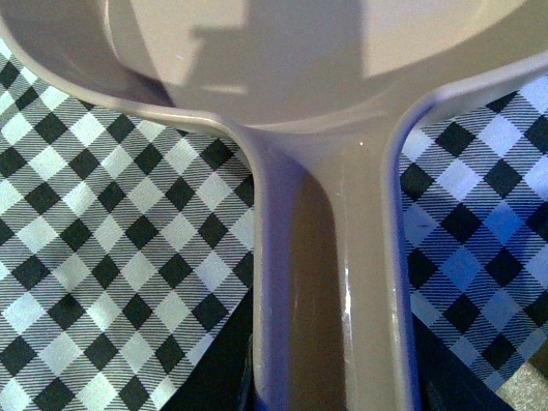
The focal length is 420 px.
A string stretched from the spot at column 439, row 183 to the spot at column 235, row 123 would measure 8.4 centimeters.
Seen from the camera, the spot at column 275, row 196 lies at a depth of 8.6 centimeters.
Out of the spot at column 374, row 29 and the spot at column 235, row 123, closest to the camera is the spot at column 235, row 123.
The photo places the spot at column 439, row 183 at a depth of 14.1 centimeters.
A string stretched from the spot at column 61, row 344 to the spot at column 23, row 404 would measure 2.3 centimeters.
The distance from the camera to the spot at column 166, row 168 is 16.0 centimeters.
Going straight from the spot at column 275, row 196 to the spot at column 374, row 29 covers 10.3 centimeters.
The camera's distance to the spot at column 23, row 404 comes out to 14.6 centimeters.
